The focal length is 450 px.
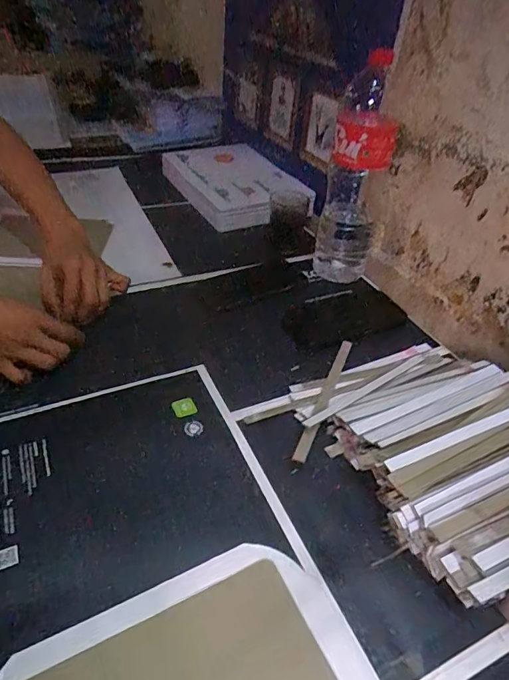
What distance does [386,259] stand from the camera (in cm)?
77.0

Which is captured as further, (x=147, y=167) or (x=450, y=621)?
(x=147, y=167)

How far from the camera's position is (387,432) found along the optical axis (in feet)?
1.461

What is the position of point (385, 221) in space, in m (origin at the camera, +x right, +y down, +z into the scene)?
(0.215, -0.194, 0.738)

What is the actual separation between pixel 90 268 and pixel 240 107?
63.4cm

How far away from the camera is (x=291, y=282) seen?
755 mm

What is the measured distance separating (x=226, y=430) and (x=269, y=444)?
4.9 centimetres

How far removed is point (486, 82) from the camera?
55.3 cm

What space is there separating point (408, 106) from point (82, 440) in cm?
63.6

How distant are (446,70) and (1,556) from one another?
741 millimetres

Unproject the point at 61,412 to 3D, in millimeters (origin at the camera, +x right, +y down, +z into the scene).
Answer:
(-211, 80, 492)

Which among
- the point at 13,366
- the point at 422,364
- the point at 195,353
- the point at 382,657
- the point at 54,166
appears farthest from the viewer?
the point at 54,166

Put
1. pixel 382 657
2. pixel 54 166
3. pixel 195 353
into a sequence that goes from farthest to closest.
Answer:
1. pixel 54 166
2. pixel 195 353
3. pixel 382 657

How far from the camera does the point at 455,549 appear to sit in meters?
0.365

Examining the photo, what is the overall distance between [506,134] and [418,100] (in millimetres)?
154

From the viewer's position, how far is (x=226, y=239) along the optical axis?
2.898ft

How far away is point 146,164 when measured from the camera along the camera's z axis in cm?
108.3

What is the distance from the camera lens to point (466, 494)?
38.9cm

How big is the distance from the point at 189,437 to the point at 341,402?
170mm

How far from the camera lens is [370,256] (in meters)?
0.797

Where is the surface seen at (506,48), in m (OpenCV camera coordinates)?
(0.290, -0.336, 0.520)

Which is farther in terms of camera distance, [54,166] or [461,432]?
[54,166]

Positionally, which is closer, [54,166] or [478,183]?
[478,183]
